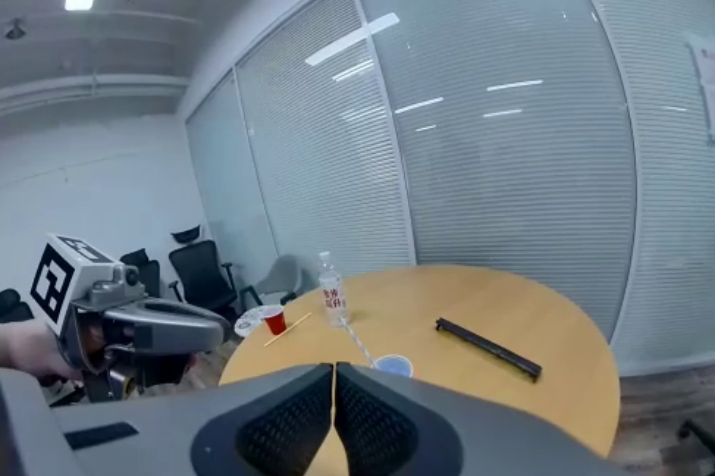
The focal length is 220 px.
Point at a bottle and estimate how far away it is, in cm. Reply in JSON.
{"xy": [331, 282], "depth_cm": 61.2}
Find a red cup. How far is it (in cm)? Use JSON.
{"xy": [272, 313], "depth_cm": 66.3}
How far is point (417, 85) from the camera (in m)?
0.830
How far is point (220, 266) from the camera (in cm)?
230.2
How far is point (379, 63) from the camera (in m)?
0.868
